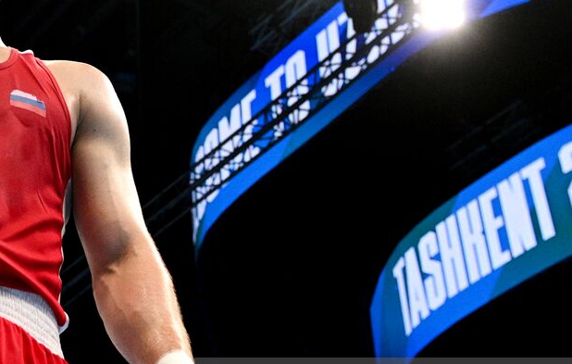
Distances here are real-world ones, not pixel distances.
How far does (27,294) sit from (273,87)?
20.8 feet

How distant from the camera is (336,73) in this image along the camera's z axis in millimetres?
7451

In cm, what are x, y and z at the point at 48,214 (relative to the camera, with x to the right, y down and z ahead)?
(-40, 6, 182)

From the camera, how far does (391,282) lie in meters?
7.79

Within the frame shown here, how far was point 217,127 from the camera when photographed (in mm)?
8310

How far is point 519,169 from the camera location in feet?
22.6

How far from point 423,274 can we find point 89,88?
561 centimetres

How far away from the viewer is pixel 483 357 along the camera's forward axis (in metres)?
7.55

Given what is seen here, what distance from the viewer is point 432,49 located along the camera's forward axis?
7.18m

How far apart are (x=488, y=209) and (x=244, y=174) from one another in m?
1.80

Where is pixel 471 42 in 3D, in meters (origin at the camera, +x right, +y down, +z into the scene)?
(1.17, -0.89, 7.19)

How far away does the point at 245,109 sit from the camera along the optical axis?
8.07m

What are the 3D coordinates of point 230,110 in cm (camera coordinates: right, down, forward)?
(-41, -53, 822)

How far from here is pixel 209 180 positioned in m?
8.27

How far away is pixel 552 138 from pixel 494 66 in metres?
0.93

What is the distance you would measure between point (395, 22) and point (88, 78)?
5.24 metres

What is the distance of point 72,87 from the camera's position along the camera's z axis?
6.69 ft
